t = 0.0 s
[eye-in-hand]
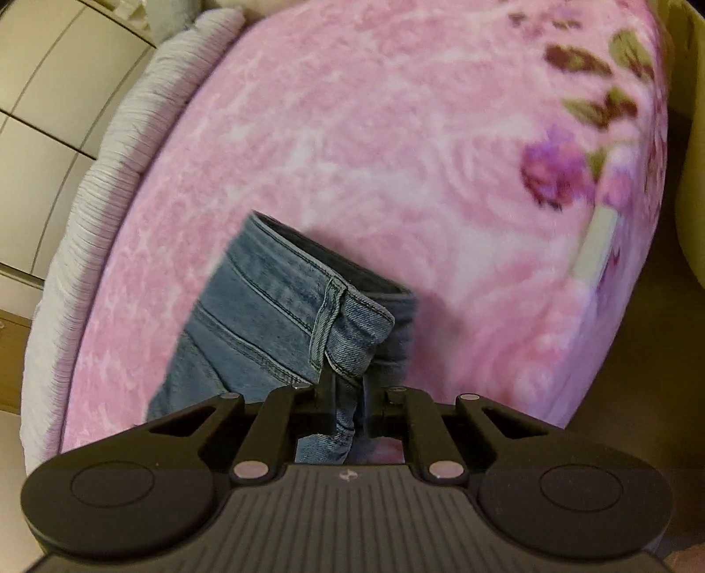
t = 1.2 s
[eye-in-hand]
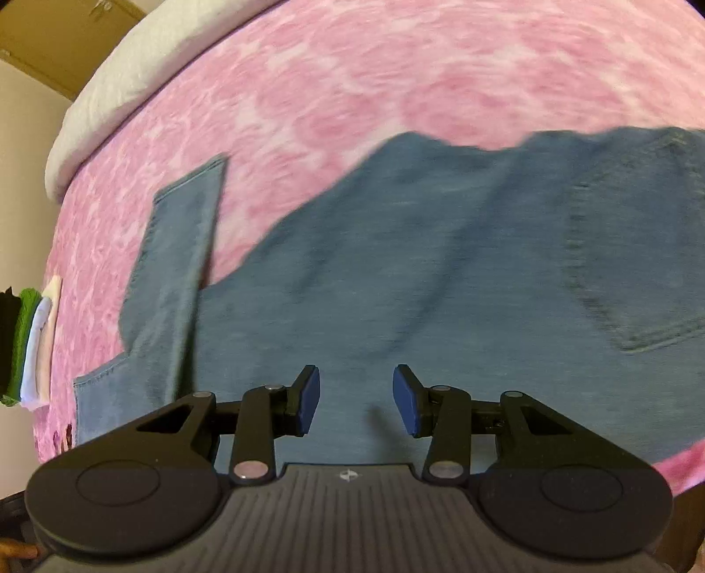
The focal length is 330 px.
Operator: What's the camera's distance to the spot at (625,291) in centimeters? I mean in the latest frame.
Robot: 14.7cm.
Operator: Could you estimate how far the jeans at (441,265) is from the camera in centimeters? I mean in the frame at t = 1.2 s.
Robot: 20.6cm.
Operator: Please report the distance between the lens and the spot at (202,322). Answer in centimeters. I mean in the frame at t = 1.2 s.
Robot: 30.2cm.
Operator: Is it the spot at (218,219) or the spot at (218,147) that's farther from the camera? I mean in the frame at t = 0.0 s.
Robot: The spot at (218,147).
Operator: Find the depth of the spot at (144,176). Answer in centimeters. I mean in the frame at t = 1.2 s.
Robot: 48.9cm.
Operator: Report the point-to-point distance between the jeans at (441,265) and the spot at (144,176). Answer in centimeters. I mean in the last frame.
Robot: 55.7cm.
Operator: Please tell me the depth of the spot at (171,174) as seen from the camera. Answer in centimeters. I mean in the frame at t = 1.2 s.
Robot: 43.6cm.
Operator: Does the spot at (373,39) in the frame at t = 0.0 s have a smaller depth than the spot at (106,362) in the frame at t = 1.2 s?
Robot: Yes.
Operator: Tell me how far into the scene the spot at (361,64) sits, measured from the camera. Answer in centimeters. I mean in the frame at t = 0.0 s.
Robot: 30.8cm.
